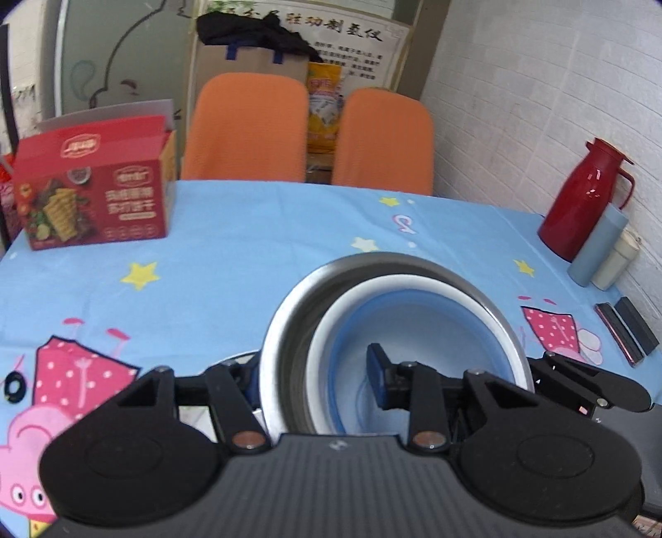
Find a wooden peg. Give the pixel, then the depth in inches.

Not found

Compute the depth of the red snack box in camera coordinates. Answer in inches.

10.5 inches

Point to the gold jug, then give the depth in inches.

Can't see any gold jug

Locate the steel bowl and estimate the distance from the camera (inches).

(281, 331), 4.7 inches

which is deeper the red thermos or pixel (329, 27)

Pixel (329, 27)

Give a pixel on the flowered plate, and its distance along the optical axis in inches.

Not in this picture

